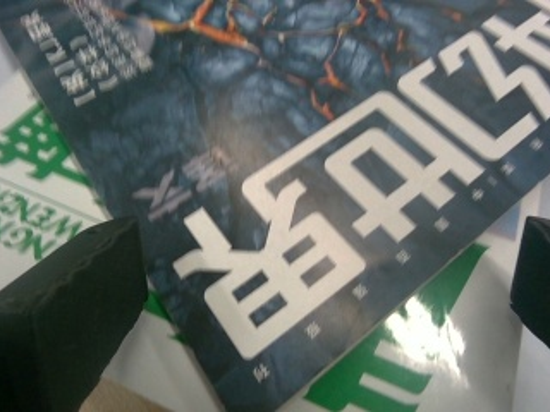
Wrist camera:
**Question:** What is the depth value of the spot at <177, 344>?
**Answer:** 0.084 metres

**Question:** Give me the depth of the spot at <543, 21>.
**Answer:** 0.126 metres

**Question:** depth of the spot at <535, 292>
**Answer:** 0.075 metres

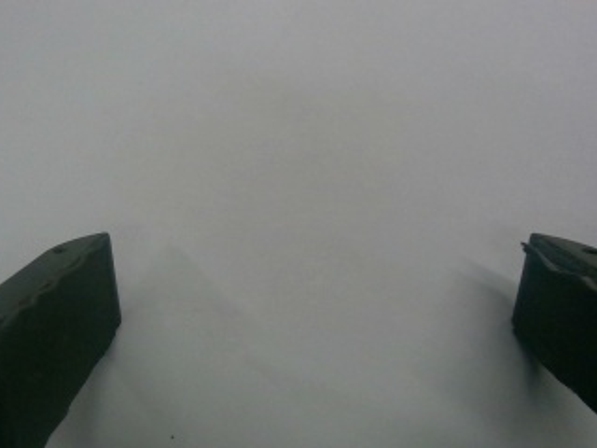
**Question:** What is the depth value of the spot at <556, 180>?
**Answer:** 0.117 metres

**Question:** Give me the depth of the spot at <34, 71>.
**Answer:** 0.127 metres

**Question:** depth of the spot at <245, 174>
**Answer:** 0.113 metres

